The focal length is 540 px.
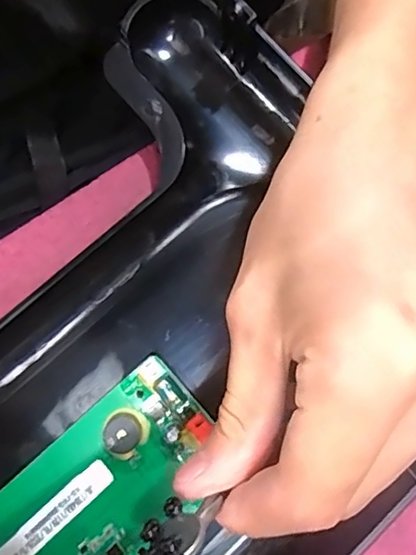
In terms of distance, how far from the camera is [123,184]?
0.798ft

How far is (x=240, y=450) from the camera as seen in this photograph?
0.509 ft

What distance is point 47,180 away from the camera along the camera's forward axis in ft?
1.381

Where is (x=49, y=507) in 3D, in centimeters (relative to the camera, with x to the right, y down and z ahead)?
(-6.0, 8.6, 22.4)

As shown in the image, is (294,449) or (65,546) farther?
(65,546)

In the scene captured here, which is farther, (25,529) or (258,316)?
(25,529)

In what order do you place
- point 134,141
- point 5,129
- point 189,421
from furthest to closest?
point 134,141 > point 5,129 > point 189,421

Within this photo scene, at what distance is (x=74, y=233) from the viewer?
0.793 ft

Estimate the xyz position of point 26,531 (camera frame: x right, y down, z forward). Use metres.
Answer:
(-0.068, 0.094, 0.223)

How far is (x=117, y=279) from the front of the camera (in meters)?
0.235

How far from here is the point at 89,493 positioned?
0.738ft

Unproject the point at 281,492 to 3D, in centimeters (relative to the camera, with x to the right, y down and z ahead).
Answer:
(1.7, 4.9, 13.3)

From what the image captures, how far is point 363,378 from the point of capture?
113 mm

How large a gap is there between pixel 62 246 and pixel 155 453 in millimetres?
94

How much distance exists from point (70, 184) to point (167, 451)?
26.6 centimetres

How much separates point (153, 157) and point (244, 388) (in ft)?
0.413

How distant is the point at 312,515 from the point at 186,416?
0.334ft

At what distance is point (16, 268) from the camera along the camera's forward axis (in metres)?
0.241

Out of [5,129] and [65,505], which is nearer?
[65,505]

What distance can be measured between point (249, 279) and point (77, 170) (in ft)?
1.042

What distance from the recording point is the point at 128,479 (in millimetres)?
225

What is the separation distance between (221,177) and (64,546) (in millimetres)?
156

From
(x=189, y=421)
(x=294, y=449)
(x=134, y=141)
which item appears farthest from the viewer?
(x=134, y=141)
